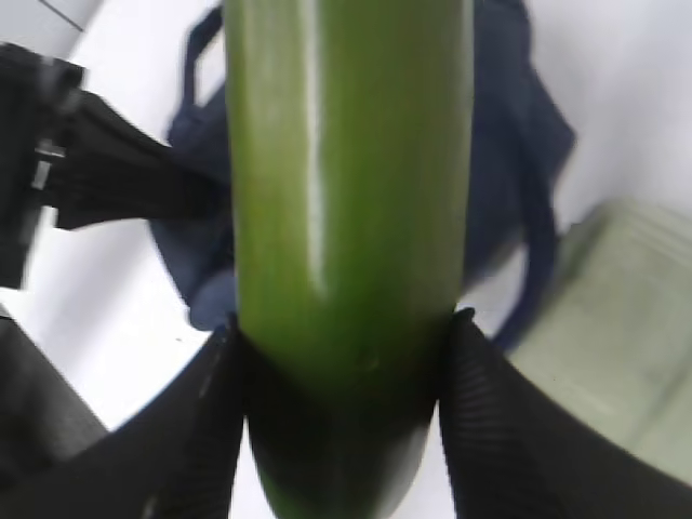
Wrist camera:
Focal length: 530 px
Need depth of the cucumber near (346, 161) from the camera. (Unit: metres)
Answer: 0.090 m
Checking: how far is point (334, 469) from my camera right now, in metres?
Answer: 0.110 m
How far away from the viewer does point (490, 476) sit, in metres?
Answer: 0.080 m
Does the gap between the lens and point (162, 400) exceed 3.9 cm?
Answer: Yes
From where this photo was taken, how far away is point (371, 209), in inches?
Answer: 3.6 in
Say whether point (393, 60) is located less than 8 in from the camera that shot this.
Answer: Yes
